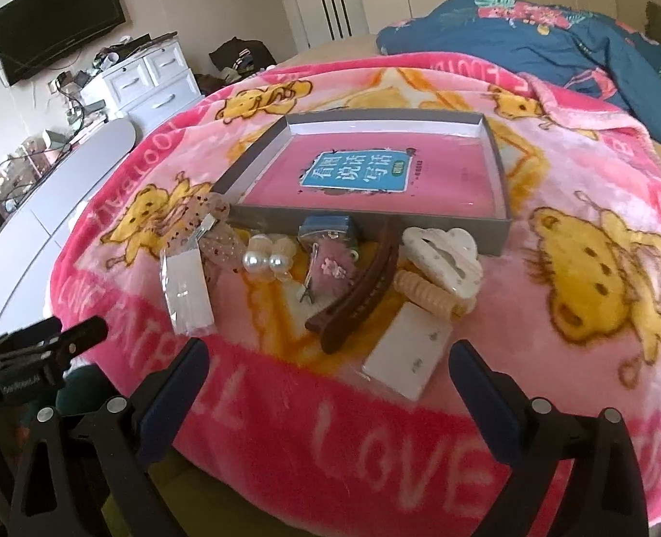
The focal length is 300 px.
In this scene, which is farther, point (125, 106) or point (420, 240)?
point (125, 106)

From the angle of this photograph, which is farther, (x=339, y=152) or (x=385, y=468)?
(x=339, y=152)

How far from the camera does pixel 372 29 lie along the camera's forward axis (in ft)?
6.531

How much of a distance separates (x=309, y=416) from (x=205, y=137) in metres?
0.552

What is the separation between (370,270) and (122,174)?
1.783 ft

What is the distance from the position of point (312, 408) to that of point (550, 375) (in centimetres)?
16.5

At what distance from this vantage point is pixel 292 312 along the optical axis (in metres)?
0.233

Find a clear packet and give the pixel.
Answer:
(187, 290)

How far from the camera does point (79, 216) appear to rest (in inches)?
15.82

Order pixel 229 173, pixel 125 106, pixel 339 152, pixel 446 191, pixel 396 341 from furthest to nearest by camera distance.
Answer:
pixel 125 106, pixel 339 152, pixel 229 173, pixel 446 191, pixel 396 341

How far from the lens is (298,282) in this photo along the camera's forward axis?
0.831 ft

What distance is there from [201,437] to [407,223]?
23.1 cm

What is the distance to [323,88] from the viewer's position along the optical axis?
0.586m

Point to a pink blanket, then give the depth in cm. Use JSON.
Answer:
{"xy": [573, 174], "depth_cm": 26.5}

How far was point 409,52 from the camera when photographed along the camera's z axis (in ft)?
1.942

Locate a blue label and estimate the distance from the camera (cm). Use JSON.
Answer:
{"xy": [361, 174], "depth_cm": 33.2}

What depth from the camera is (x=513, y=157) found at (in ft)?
1.025

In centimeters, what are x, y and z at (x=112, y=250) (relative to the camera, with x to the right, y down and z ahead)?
(-31.9, -2.4, 34.9)

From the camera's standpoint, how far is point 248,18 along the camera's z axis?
1.951 metres

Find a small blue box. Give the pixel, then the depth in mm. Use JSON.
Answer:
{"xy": [327, 227], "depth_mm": 241}

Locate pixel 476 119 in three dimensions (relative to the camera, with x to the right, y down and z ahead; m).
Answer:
(0.203, -0.205, 0.337)
